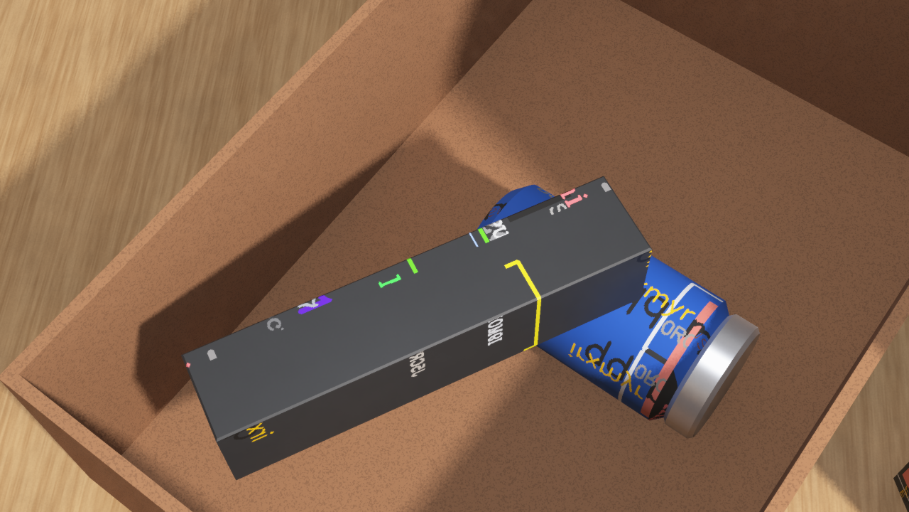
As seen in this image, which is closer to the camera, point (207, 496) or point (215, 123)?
point (207, 496)

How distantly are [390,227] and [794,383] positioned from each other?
8.26 inches

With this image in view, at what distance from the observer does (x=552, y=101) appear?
648 mm

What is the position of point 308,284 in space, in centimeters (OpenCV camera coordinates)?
(-7.2, 1.4, 59.9)

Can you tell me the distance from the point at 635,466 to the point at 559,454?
0.114 ft

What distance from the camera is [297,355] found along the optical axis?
0.464 m

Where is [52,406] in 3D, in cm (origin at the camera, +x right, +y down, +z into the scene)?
(-14.8, 5.5, 44.7)

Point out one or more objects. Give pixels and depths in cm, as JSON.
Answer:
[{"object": "box", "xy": [417, 326], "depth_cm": 46.9}]

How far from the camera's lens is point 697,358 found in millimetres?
514

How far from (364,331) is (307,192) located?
125 mm

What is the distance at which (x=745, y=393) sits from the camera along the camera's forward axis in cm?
56.7

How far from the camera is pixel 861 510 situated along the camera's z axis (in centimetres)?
54.3

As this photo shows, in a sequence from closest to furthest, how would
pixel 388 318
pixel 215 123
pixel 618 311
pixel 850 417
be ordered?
pixel 388 318
pixel 618 311
pixel 850 417
pixel 215 123

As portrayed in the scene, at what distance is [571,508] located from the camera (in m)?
0.543

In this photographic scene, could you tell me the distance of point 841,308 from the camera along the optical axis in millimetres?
587

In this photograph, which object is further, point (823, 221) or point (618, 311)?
point (823, 221)

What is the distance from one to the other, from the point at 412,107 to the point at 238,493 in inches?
8.31

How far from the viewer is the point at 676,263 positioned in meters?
0.600
